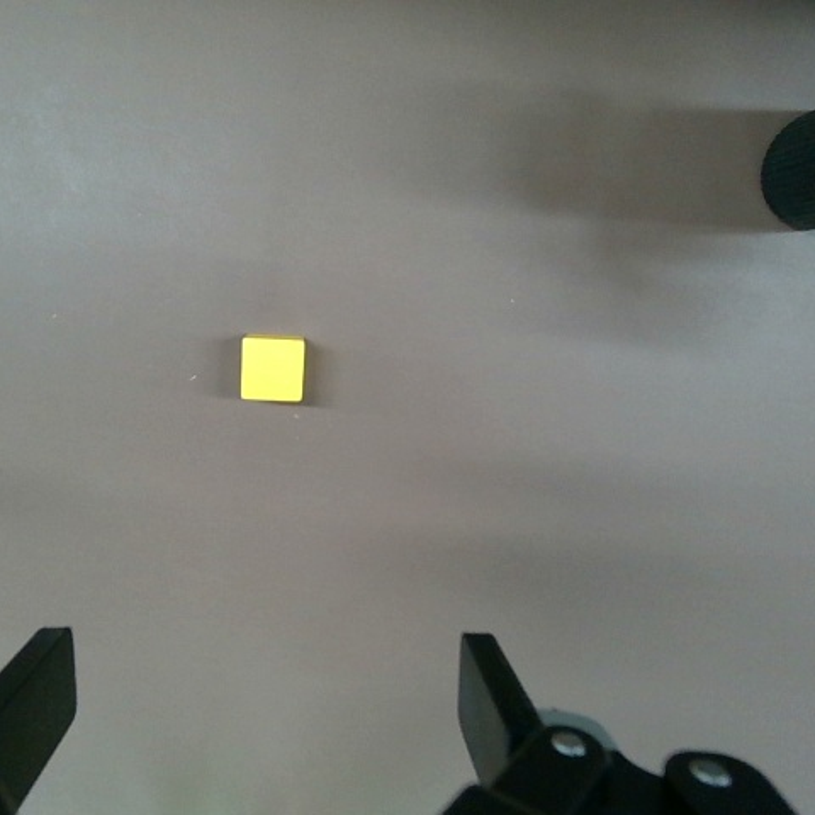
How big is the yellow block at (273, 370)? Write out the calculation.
True span: about 5.0 cm
Opposite edges: (273, 337), (273, 399)
Span in the image = 399 - 337 = 62 px
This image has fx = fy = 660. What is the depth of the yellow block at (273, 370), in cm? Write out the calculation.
Depth = focal length * true span / span in the image = 660 * 5.0 / 62 = 53.2 cm
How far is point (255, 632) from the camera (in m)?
0.623
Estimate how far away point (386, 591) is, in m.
0.615
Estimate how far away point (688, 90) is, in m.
0.533
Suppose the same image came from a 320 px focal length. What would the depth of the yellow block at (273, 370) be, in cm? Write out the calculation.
Depth = focal length * true span / span in the image = 320 * 5.0 / 62 = 25.8 cm
